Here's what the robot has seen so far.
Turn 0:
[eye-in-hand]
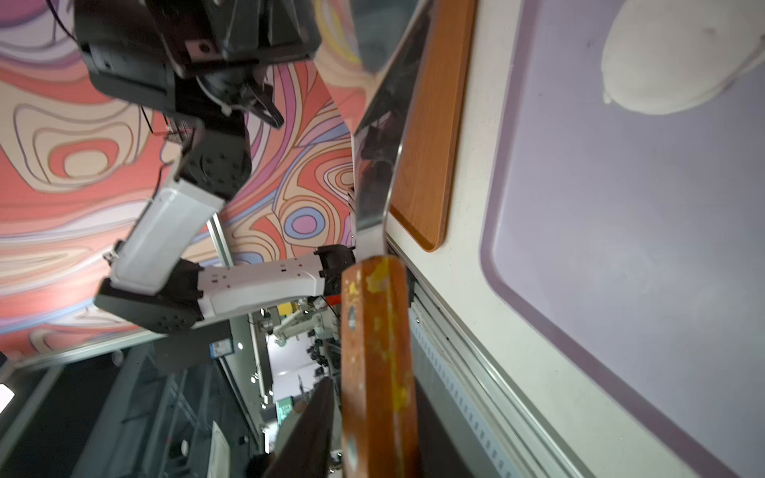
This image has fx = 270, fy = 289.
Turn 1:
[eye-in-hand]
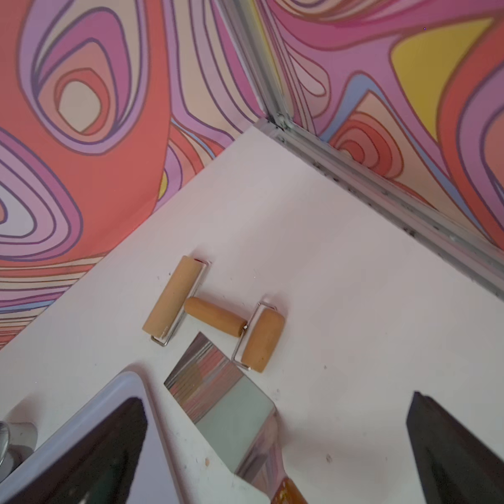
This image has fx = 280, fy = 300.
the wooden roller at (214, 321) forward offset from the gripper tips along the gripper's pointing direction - 211 mm.
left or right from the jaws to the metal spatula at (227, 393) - Left.
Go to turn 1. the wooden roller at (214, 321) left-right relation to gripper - Left.
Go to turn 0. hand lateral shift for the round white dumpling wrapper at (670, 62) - 148 mm to the right.
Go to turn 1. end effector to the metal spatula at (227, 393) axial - 155 mm.
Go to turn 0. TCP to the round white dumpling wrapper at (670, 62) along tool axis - 94 mm.
